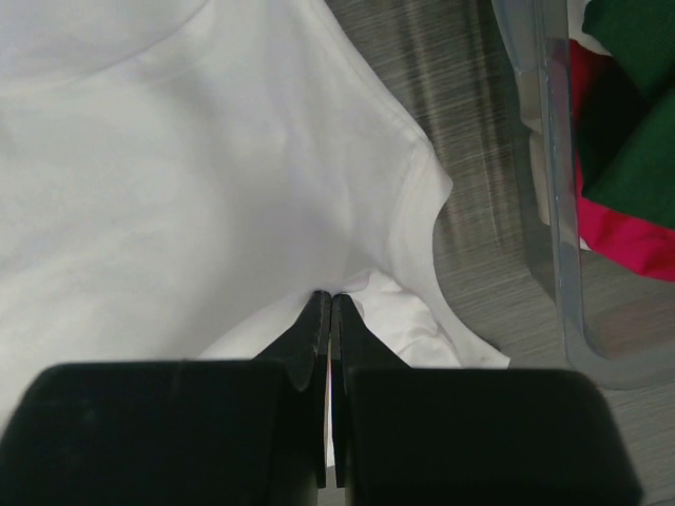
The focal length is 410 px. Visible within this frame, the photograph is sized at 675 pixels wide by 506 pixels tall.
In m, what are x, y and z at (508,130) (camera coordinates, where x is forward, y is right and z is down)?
(0.245, 0.101, -0.073)

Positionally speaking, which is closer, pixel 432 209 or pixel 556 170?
pixel 556 170

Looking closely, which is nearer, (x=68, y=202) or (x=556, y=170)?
(x=556, y=170)

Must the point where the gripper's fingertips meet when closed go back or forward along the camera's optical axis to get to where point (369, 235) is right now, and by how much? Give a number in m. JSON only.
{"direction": "forward", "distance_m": 0.108}

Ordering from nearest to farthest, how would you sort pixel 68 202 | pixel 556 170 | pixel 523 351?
pixel 556 170 → pixel 68 202 → pixel 523 351

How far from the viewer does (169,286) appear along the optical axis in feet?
0.83

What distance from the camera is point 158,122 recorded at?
0.22 metres

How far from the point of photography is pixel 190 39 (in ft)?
0.68

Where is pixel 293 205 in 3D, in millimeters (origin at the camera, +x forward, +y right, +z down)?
(245, -27, -28)

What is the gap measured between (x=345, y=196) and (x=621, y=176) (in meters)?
0.14

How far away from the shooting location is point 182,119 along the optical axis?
221mm

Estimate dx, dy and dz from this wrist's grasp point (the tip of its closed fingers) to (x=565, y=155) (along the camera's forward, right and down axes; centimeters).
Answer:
(0.8, 9.0, -5.5)

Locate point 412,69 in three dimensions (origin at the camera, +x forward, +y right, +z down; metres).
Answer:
(0.226, 0.041, -0.101)

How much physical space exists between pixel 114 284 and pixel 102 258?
0.056 ft

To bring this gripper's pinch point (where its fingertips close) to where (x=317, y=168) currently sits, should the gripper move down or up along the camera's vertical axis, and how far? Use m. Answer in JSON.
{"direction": "up", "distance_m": 0.067}

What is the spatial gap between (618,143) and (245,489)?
17.7 cm

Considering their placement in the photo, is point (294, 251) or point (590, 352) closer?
point (590, 352)

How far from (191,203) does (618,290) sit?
0.30m

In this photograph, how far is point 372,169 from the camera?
24.3 cm

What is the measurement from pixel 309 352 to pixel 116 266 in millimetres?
201

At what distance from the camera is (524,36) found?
0.14 meters

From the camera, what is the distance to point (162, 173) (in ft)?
0.75

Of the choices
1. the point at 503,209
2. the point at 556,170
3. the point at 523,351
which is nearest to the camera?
the point at 556,170

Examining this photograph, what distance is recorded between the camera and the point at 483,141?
245 millimetres

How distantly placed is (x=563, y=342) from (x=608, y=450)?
18.7 centimetres

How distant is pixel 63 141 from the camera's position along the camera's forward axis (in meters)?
0.22

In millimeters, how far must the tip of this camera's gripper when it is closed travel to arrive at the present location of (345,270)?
115
